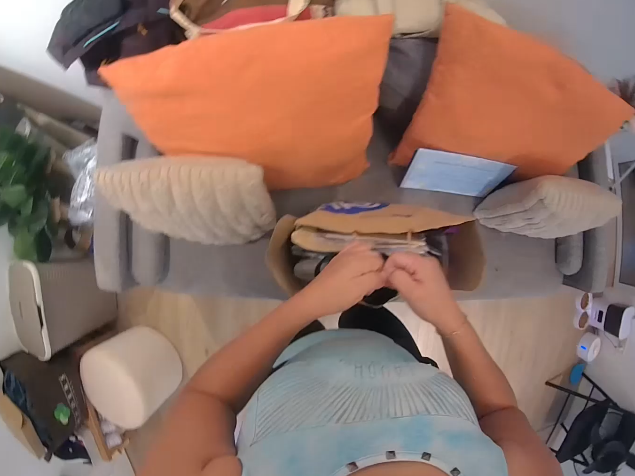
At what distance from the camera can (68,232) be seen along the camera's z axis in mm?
1168

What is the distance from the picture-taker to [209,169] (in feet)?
1.67

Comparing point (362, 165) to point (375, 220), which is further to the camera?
point (362, 165)

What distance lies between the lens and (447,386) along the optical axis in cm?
21.8

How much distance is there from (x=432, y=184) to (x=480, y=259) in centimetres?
39.0

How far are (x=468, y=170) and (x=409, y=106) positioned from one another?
226mm

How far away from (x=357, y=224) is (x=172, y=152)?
1.364 feet

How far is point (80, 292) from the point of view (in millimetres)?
947

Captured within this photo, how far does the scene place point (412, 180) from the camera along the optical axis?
30.38 inches

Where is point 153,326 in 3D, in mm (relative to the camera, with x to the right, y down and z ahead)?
(-867, 462, 1302)

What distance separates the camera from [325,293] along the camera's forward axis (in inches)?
12.97

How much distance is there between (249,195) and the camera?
1.772 ft

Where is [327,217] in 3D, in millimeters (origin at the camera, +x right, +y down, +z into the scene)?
(17, -34, 486)

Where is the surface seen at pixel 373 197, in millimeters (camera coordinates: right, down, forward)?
(166, -119, 843)

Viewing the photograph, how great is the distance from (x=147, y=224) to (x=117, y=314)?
3.288 feet

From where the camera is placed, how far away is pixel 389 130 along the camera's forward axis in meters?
0.80

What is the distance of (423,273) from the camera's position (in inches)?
12.49

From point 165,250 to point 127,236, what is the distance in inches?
5.46

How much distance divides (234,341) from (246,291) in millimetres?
592
